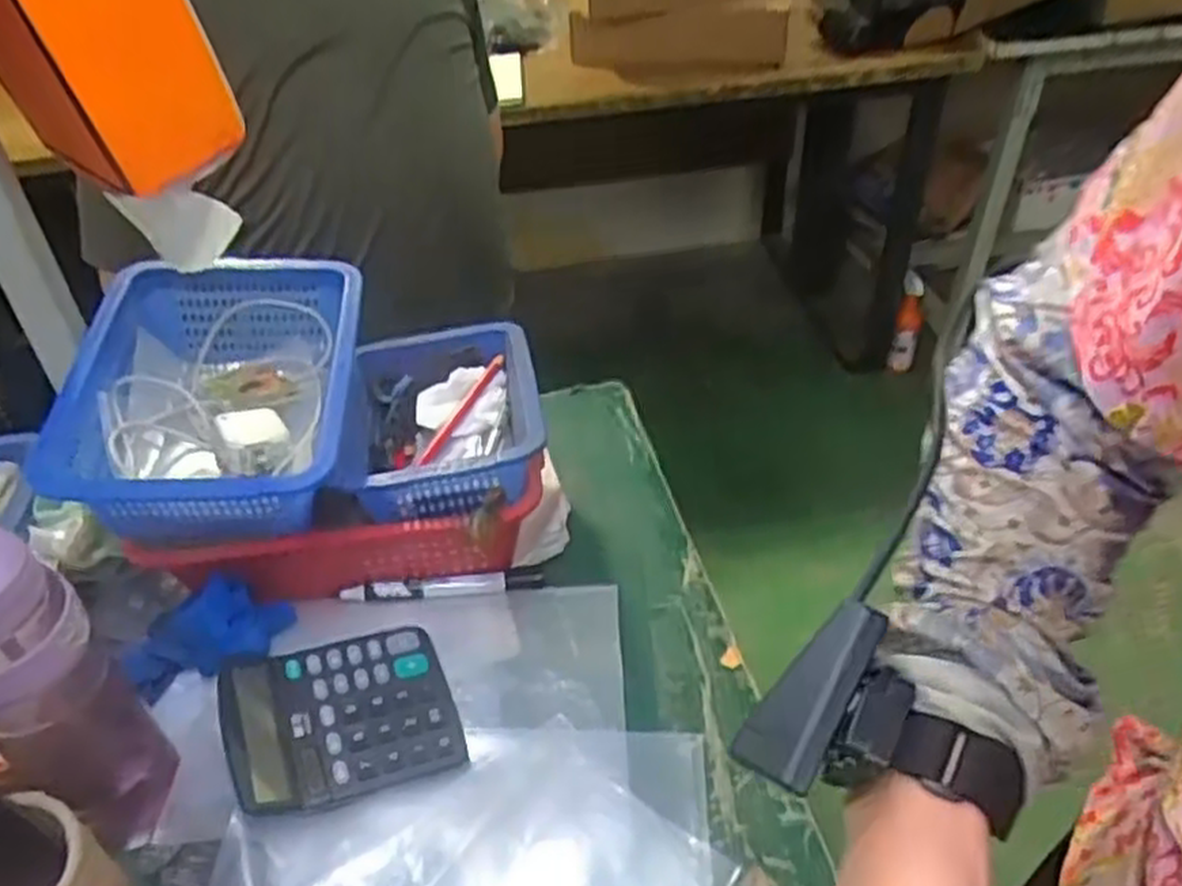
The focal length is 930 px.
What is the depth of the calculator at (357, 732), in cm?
62.0
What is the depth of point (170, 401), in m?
0.649
